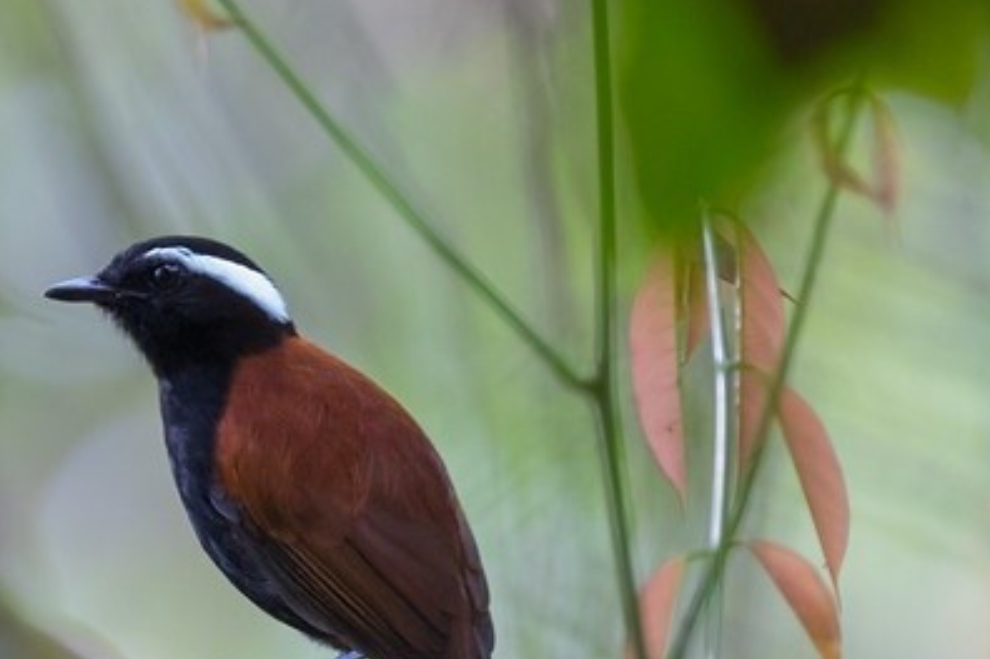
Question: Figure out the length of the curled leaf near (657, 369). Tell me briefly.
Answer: 46 millimeters or so.

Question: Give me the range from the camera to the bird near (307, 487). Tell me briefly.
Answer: Estimated at 615 millimeters.

